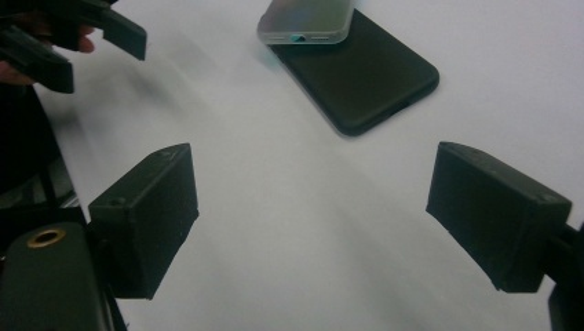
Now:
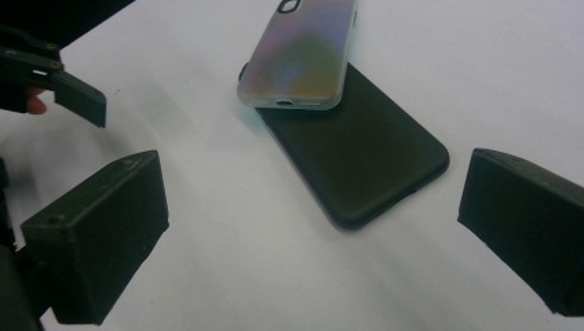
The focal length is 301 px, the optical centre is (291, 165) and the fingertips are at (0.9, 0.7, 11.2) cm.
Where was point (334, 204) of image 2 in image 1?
[337, 116]
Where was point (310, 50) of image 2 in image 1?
out of view
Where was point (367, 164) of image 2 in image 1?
[367, 84]
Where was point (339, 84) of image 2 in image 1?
[346, 21]
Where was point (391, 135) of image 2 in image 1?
[390, 62]
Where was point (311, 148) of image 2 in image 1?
[321, 75]
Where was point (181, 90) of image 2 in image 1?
[206, 40]
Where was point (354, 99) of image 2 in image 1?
[359, 37]
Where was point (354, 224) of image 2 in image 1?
[355, 130]
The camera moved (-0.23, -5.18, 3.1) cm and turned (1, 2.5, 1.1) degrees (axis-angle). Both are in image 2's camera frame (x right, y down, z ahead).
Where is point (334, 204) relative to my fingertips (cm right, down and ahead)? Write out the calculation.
Same point in image 1: (337, 116)
Lens distortion: small
With the camera's turn undone = (337, 116) rotated by (-1, -2.5, -1.1) degrees = (323, 121)
Shift in y = 121 - 204 = -83 px
Pixels from centre = 121 - 165 = -44 px
Depth = (focal length * move down - pixels from centre * move ahead) / shift = (301 * (-5.18) - (-44) * 3.1) / (-83) = (-1559.18 - (-136.4)) / (-83) = -1422.78 / (-83) = 17.1 cm
Right of the camera = (x - centre x) * depth / focal length = (334 - 291) * 17.1 / 301 = 2.4 cm
Down from the camera = (y - centre y) * depth / focal length = (204 - 165) * 17.1 / 301 = 2.2 cm
Offset = (right, down, depth) - fingertips = (2.4, 2.2, 17.1) - (0.9, 0.7, 11.2) = (1.5, 1.5, 5.9) cm
Between the fingers? no
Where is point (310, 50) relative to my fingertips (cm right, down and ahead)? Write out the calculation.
Same point in image 1: out of view, so can't triangulate
Estimated depth ≈ 22.4 cm
Right of the camera = (x - centre x) * depth / focal length = (310 - 291) * 22.4 / 301 = 1.4 cm
Down from the camera = (y - centre y) * depth / focal length = (50 - 165) * 22.4 / 301 = -8.6 cm
Offset = (right, down, depth) - fingertips = (1.4, -8.6, 22.4) - (0.9, 0.7, 11.2) = (0.5, -9.3, 11.2) cm
Between the fingers? no
